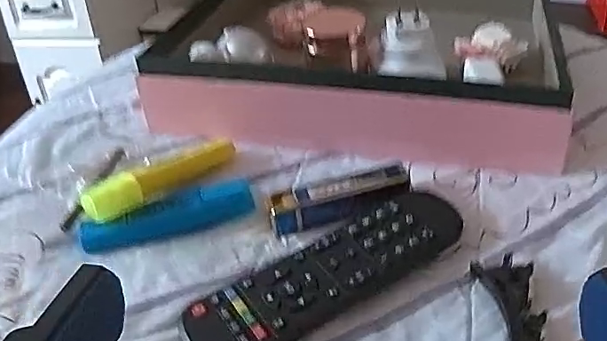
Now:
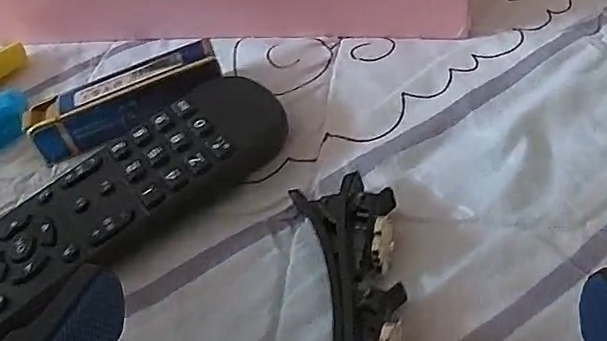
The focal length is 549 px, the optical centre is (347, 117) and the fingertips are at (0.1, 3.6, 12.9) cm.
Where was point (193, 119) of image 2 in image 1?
[403, 215]
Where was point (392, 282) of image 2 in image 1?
[538, 312]
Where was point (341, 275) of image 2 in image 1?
[511, 309]
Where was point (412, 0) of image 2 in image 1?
[529, 149]
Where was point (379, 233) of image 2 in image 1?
[530, 287]
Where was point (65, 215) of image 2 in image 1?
[320, 270]
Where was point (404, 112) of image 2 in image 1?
[528, 220]
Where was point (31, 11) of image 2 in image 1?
[234, 118]
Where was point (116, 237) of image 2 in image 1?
[364, 286]
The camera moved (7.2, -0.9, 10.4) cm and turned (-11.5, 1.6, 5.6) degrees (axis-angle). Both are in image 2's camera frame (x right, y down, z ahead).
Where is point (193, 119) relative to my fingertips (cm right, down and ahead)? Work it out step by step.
In image 1: (403, 215)
Lens distortion: small
Corrected for the turn = (403, 215) rotated by (11.5, -1.6, -5.6) degrees = (391, 99)
Disparity in x = 391 - 193 = 198 px
Pixels from centre = 391 - 347 = 44 px
Depth = (focal length * move right - pixels from centre * move ahead) / disparity = (549 * 7.2 - 44 * 10.4) / 198 = (3952.8 - 457.6) / 198 = 3495.2 / 198 = 17.7 cm
Right of the camera ≈ -5.1 cm
Down from the camera ≈ 0.1 cm
From the fingertips = (right, down, depth) - fingertips = (-5.1, 0.1, 17.7) - (0.1, 3.6, 12.9) = (-5.2, -3.5, 4.8) cm
Would the fingertips close on that exact spot? no
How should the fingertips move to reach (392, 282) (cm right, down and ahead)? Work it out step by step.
In image 1: (538, 312)
Lens distortion: too large to triangulate
Depth by eye ≈ 13.7 cm
Right of the camera ≈ 1.2 cm
Down from the camera ≈ 4.3 cm
From the fingertips = (right, down, depth) - fingertips = (1.2, 4.3, 13.7) - (0.1, 3.6, 12.9) = (1.1, 0.7, 0.8) cm
Would the fingertips close on that exact spot? maybe
